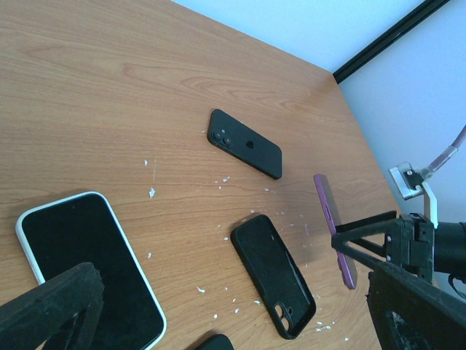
- If the hand sits mid-frame, which side of it, left or right, has more room to spare because of the white phone case at <20, 232>?
- right
- Nudging the purple-edged phone at <346, 266> sideways with fingers on its left side in the camera's view: away from the gripper or toward the gripper?
- away from the gripper
